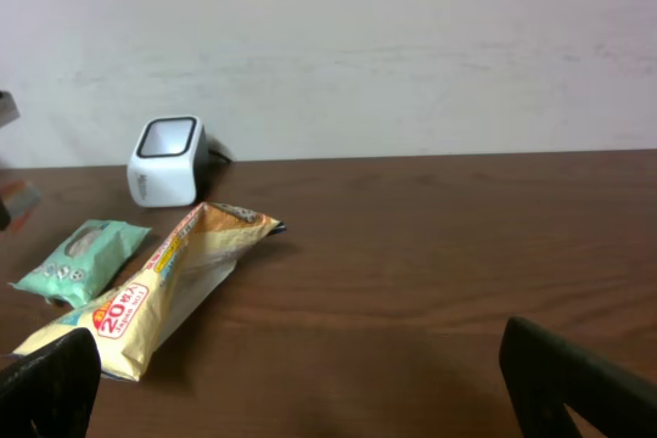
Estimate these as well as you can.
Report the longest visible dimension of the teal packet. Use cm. 10.2
